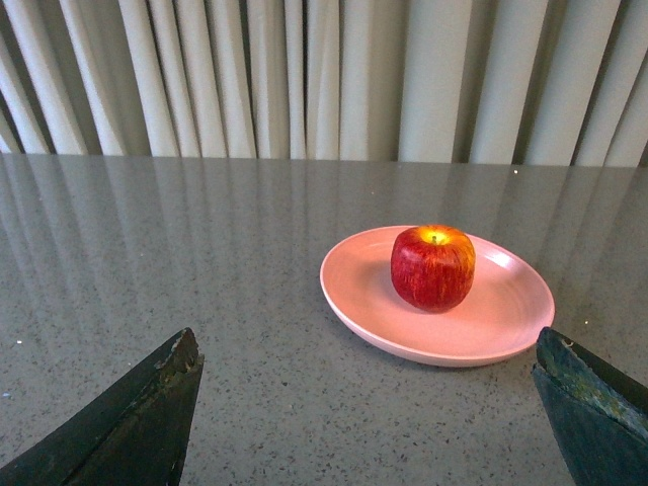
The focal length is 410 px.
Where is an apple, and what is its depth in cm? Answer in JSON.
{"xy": [432, 255], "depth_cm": 31.1}
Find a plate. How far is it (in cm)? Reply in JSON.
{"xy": [498, 321], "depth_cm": 33.6}
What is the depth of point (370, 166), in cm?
71.2
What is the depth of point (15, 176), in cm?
63.7
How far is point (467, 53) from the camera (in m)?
0.652
